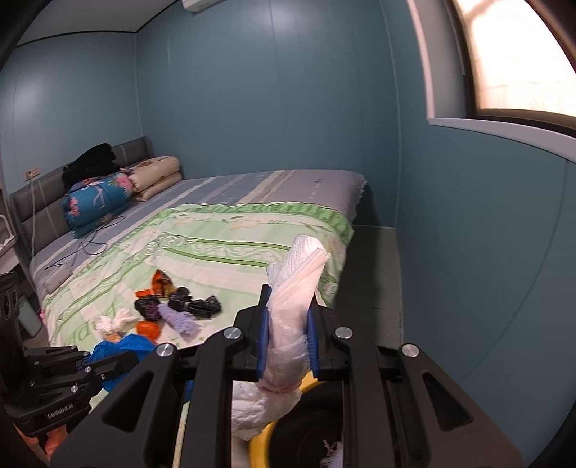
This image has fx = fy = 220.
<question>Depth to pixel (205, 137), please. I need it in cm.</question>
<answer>187.0 cm</answer>
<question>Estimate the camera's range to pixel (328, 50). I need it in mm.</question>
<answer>1171 mm</answer>
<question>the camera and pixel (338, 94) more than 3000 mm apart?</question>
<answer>no</answer>
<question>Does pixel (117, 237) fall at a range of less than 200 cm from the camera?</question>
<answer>yes</answer>
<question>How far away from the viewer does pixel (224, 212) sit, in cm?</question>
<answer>94.5 cm</answer>
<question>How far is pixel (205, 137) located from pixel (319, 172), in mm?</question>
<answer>1161 mm</answer>
